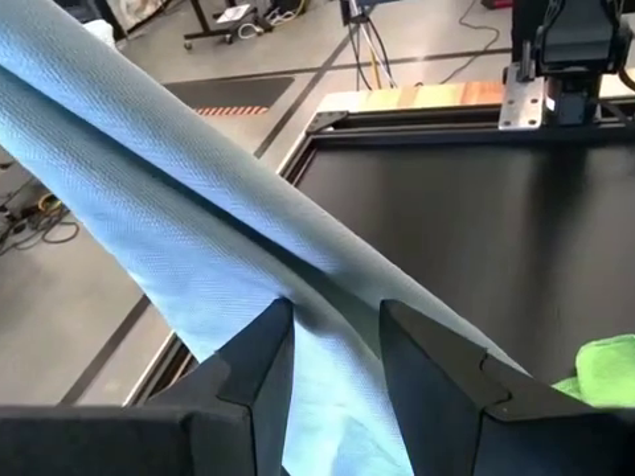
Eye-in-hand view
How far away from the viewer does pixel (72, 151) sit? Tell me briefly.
Maybe 3.7in.
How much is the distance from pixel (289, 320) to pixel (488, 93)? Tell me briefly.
That's roughly 26.6in.
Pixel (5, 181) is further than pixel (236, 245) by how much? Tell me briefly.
Depth difference is 104.2in.
